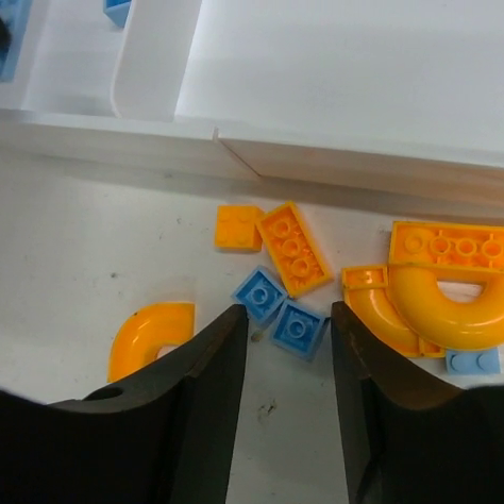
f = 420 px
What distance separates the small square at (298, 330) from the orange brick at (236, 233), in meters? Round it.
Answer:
Around 0.04 meters, point to point.
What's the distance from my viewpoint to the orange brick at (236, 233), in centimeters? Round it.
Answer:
About 16 centimeters from the camera.
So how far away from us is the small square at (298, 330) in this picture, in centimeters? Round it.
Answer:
It's about 15 centimeters away.
